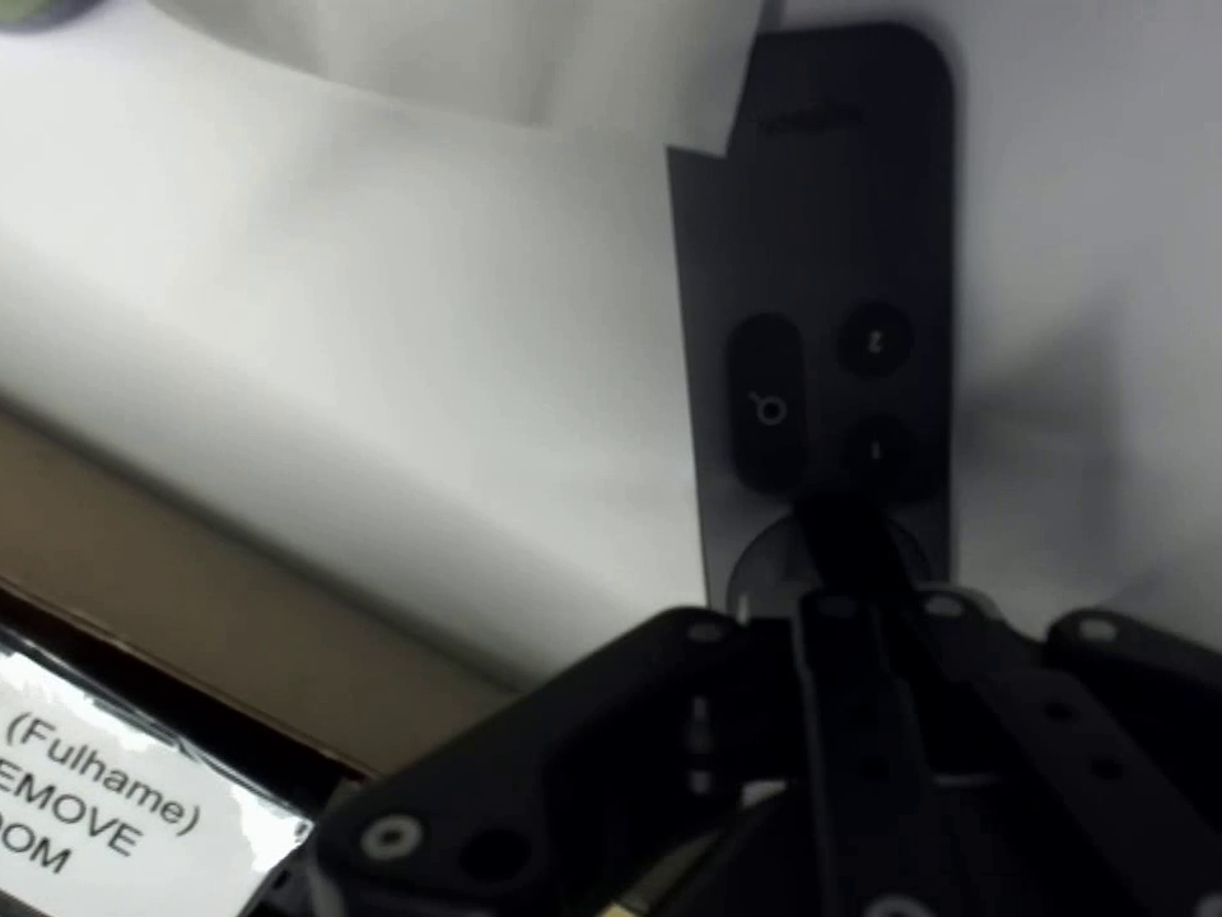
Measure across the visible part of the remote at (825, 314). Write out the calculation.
Actual span ≈ 4.6 cm
Opposite edges: (682, 325), (954, 306)
Apparent span = √((954 - 682)² + (325 - 306)²) = 273 px
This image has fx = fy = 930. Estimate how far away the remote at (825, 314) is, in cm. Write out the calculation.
Distance = focal length × actual span / apparent span = 930 × 4.6 / 273 = 15.7 cm
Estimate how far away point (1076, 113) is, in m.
0.152
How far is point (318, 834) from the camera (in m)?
0.085
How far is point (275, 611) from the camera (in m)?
0.163
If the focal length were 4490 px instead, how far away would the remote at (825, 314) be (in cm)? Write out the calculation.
Distance = focal length × actual span / apparent span = 4490 × 4.6 / 273 = 75.7 cm
